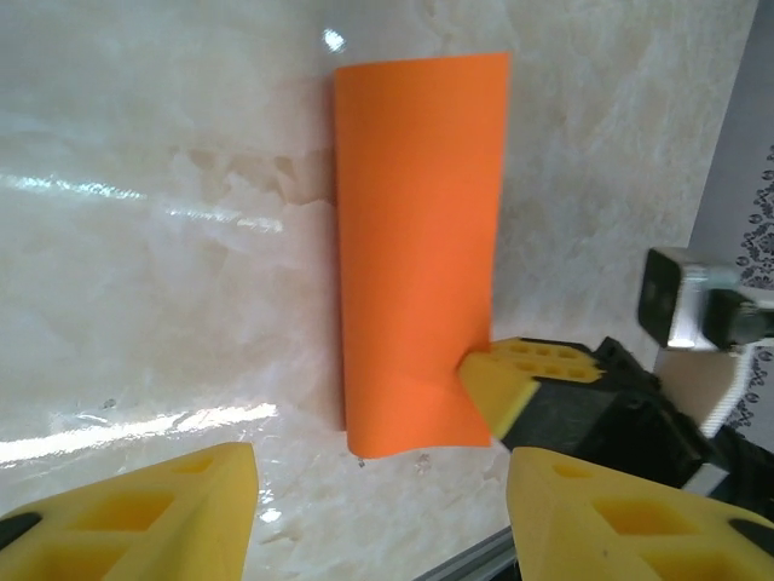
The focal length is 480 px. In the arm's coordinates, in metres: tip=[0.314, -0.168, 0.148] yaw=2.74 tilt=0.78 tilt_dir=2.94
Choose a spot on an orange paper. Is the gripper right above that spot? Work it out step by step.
Orange paper: pixel (420, 124)
Spot straight below the gripper: (146, 305)
Gap right in the picture ≈ 0.092 m
Gap up in the picture ≈ 0.067 m
Picture right, in the arm's axes = (cos(yaw), sin(yaw)) = (cos(2.74), sin(2.74)) = (-0.920, 0.391)
Picture up, in the arm's axes = (-sin(yaw), cos(yaw)) = (-0.391, -0.920)
Move = gap right × picture right + gap up × picture up = 0.092 × (-0.920, 0.391) + 0.067 × (-0.391, -0.920) = (-0.111, -0.026) m
Goal = tip + move = (0.314, -0.168) + (-0.111, -0.026) = (0.203, -0.194) m
Length of the move = √((-0.111)² + (-0.026)²) = 0.114 m
Lined up (within 0.02 m)? 0.114 ≥ 0.02, so no
